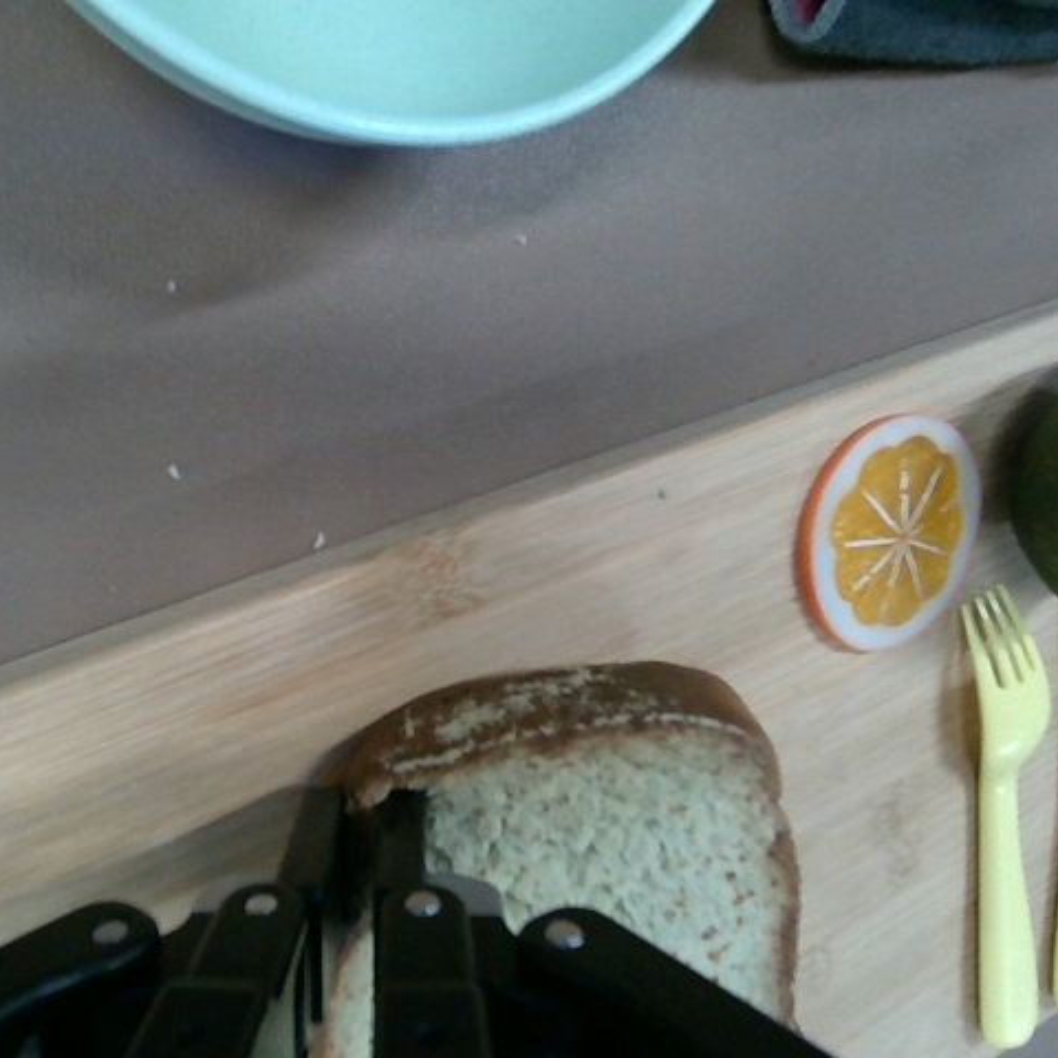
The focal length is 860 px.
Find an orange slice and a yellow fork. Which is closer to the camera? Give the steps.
Orange slice: pixel (891, 516), depth ≈ 20.1 cm
Yellow fork: pixel (1015, 695), depth ≈ 22.3 cm
Comparison: 20.1 < 22.3
Closer: orange slice
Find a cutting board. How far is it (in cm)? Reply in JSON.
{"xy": [133, 761], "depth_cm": 14.9}
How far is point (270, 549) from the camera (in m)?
0.166
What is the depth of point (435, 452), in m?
0.175
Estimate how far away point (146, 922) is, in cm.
11.3
